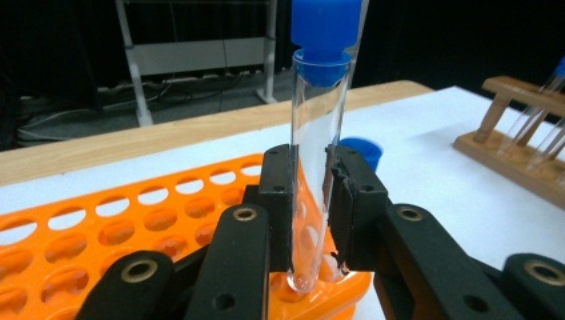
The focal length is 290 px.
**Which of the spot at pixel (65, 206) and the capped tube near (319, 134) is at the greater distance from the camera?**
spot at pixel (65, 206)

**How far does the spot at pixel (187, 98) lie from the point of view of this shot, in centimeters?**
182.4

**Is the spot at pixel (100, 268) more distant from the camera than 8 centimeters?**
Yes

**What's the camera's distance to the spot at pixel (175, 107), in centimeters?**
171.0

**Depth to the spot at pixel (183, 50), please. Answer in centimeters.**
149.7

**i need the depth for the spot at pixel (171, 23)
Answer in centimeters.**
163.0

